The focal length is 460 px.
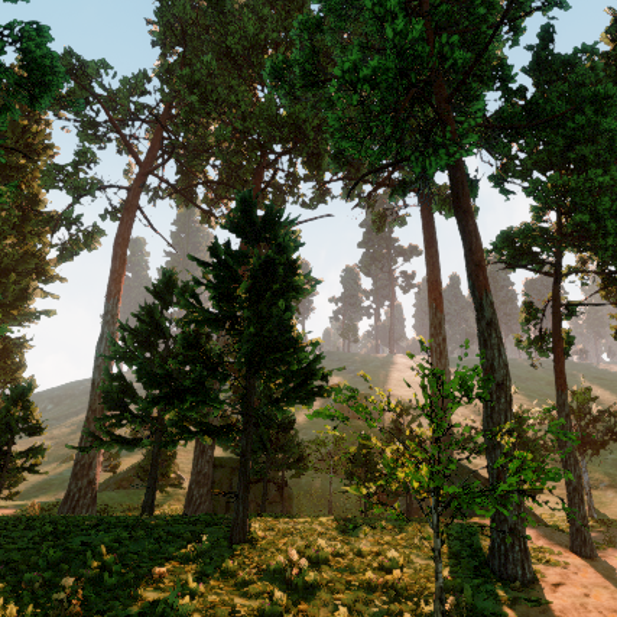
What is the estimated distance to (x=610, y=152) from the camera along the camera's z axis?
1872cm

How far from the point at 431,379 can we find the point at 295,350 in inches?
190

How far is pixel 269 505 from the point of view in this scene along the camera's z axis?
2877 centimetres

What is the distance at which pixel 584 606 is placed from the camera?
10662mm

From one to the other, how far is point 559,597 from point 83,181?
122 ft

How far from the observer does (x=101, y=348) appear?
99.2ft

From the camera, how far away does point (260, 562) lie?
11555mm

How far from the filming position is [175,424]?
1559 cm

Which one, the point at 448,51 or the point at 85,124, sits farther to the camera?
the point at 85,124

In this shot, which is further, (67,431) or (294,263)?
(67,431)

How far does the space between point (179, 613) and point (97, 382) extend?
23.3 m

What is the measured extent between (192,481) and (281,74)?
22.2 meters

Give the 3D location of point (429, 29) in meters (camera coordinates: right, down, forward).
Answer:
(5.65, -12.77, 21.41)

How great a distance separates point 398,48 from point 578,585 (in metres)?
16.4

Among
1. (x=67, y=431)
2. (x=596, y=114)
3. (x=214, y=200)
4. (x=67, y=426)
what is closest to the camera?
(x=596, y=114)

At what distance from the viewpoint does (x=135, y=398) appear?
21204mm

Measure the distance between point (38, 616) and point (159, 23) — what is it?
4061 cm

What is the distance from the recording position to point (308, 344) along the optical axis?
12655 mm

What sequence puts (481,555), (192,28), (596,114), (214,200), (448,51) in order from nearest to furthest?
(481,555) → (448,51) → (596,114) → (192,28) → (214,200)

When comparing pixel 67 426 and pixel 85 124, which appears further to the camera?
pixel 67 426

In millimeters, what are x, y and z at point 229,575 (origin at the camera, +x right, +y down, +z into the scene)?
(-1848, 6339, 10854)

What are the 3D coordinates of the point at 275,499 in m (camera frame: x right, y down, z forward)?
(-2.02, 12.11, 29.01)

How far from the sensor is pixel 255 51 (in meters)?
33.9
